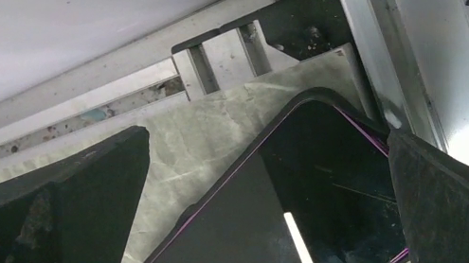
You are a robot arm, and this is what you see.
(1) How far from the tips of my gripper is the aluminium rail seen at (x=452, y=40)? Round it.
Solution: About 7cm straight-line.
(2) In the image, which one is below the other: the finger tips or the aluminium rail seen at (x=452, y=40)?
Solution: In the image, the finger tips are below the aluminium rail seen at (x=452, y=40).
